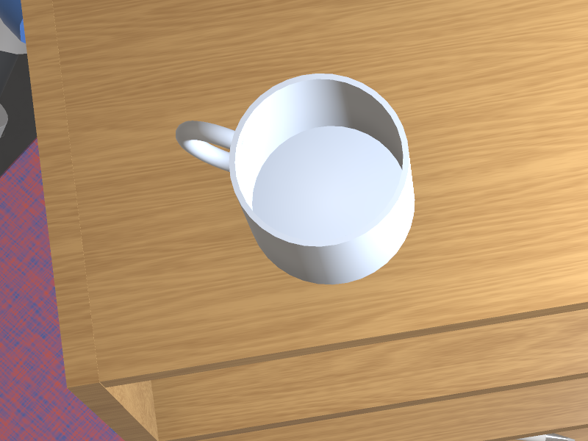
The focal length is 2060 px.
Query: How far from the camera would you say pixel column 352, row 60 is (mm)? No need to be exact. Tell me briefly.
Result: That's 1123 mm.
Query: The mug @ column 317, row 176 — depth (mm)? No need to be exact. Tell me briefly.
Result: About 1104 mm from the camera.
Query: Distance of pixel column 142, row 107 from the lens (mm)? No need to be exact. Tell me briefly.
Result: Close to 1127 mm.
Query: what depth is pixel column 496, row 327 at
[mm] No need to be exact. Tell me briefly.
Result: Roughly 1287 mm from the viewpoint.
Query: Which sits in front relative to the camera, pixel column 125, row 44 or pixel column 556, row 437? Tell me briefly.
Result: Pixel column 125, row 44, by the look of it.
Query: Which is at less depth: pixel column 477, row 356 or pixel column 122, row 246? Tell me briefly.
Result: The closer one is pixel column 122, row 246.
